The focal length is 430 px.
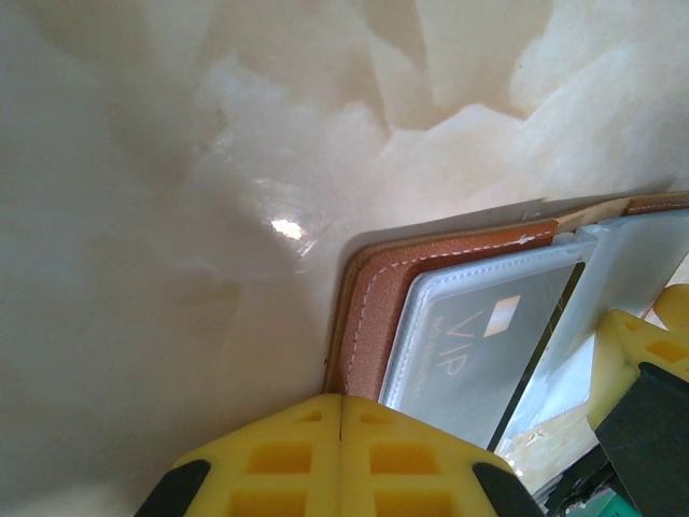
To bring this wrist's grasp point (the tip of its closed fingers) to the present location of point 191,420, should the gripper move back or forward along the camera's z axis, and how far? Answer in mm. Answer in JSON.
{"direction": "back", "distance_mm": 18}

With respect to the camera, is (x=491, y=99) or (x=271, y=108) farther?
(x=491, y=99)

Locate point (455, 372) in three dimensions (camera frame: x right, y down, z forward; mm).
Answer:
(30, 28, 108)

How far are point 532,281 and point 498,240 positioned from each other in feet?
0.07

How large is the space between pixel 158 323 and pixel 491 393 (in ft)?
0.34

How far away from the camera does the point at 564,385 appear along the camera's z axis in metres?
0.17

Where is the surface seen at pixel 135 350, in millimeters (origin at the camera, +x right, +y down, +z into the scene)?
(-30, 13, 62)

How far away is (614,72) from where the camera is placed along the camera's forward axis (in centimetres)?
9.2

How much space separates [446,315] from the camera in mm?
92

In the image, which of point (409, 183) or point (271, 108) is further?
point (409, 183)

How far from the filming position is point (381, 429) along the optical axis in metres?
0.07

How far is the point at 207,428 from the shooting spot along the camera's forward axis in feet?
0.26

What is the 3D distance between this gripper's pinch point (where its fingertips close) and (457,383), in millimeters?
36

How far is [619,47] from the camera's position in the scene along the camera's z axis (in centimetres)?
8.9

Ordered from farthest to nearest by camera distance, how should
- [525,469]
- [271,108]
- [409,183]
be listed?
1. [525,469]
2. [409,183]
3. [271,108]

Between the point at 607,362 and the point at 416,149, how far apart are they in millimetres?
118

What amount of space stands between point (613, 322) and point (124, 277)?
15.3 centimetres

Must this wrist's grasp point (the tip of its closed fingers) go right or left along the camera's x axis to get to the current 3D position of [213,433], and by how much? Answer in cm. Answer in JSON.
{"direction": "left", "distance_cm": 2.4}

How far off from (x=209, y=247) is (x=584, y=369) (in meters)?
0.17

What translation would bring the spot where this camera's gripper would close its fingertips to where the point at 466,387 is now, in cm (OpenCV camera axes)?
(3.5, 0.0, 2.3)

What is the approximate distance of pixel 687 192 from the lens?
0.487 ft

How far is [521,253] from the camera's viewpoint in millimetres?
98

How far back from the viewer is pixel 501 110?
3.08 inches

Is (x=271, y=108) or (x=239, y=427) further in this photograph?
(x=239, y=427)

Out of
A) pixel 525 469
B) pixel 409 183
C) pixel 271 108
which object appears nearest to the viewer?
pixel 271 108

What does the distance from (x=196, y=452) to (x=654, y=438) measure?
0.13 meters

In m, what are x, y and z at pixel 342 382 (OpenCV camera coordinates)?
(0.001, 0.025, 0.089)
